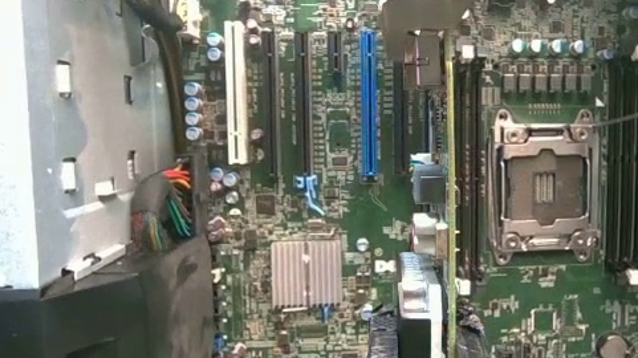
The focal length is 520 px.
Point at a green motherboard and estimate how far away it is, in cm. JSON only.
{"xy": [548, 52], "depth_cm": 33.9}
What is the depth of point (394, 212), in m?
0.341
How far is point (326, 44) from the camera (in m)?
0.328
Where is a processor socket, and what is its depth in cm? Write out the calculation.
Location: (545, 171)
Edges: (543, 123), (543, 249)
Apparent size = 249 − 123 = 126 px
Physical size ≈ 8.4 cm
Distance from the camera = focal length × physical size / apparent size = 520 × 8.4 / 126 = 34.7 cm
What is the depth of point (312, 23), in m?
0.327
